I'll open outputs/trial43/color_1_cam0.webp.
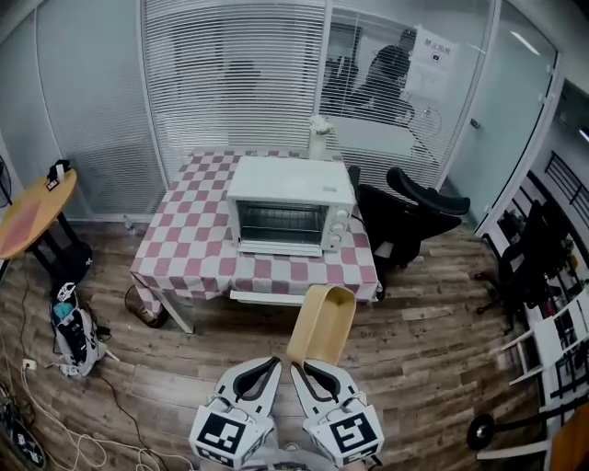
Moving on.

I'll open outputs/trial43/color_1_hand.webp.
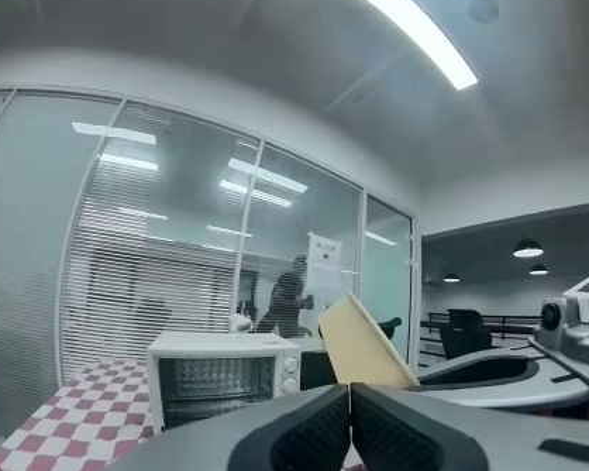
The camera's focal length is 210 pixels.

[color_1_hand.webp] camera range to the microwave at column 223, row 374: 0.68 m
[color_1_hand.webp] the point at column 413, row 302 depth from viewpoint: 2.12 m
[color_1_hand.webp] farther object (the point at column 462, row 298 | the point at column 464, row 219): The point at column 462, row 298
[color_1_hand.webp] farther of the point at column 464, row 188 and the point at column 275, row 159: The point at column 464, row 188
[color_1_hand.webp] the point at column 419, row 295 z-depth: 2.15 m
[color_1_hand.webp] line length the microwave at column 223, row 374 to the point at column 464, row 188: 2.86 m
